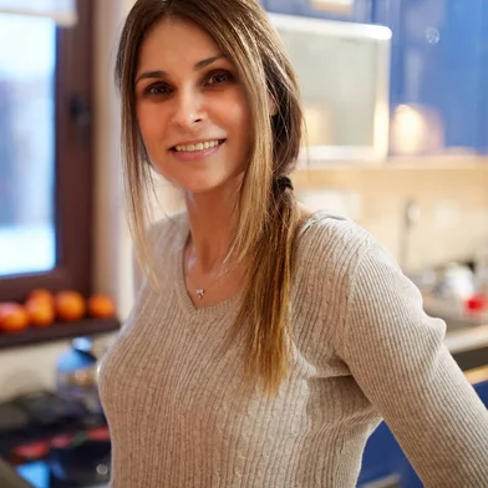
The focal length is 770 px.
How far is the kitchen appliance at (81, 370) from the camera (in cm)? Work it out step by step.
Opposite edges: (84, 336), (88, 410)
Real size ≈ 18.2 cm
Apparent size = √((88 - 84)² + (410 - 336)²) = 74 px
Depth = focal length · real size / apparent size = 770 · 18.2 / 74 = 189.4 cm
